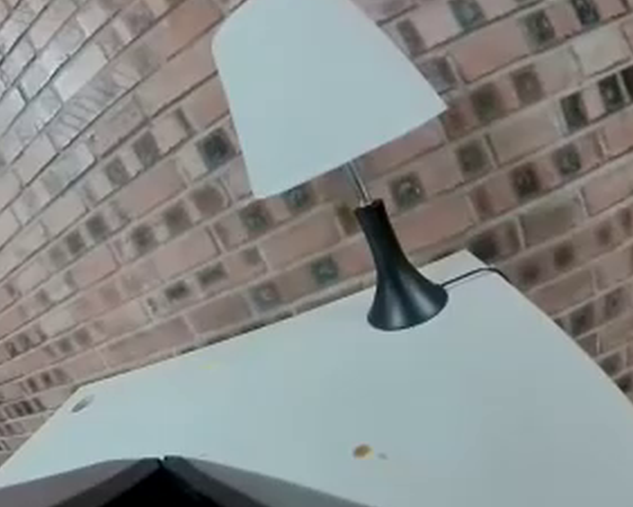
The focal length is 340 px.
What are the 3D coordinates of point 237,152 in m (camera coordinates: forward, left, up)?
(0.496, 0.109, 0.153)

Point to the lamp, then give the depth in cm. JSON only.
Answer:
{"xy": [327, 93], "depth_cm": 28.6}

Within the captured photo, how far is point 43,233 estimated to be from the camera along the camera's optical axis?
0.519m

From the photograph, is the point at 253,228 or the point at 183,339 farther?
the point at 183,339

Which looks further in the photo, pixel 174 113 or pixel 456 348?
pixel 174 113

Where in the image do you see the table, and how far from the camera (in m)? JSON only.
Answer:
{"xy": [451, 399], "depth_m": 0.274}

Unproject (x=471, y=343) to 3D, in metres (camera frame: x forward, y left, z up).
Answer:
(0.330, -0.149, -0.079)

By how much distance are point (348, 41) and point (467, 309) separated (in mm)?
285

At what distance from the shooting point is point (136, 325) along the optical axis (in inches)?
22.65

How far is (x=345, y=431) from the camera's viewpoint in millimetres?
282

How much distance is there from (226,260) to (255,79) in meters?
0.310

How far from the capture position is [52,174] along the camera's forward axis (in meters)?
0.490

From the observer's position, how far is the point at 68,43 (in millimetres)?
430

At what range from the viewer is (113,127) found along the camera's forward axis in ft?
1.559

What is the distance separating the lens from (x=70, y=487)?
0.057 metres

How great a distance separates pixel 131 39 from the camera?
1.443 feet

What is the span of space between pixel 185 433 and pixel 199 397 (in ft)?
0.238

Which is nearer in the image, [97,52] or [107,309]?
[97,52]

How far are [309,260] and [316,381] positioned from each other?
0.218m
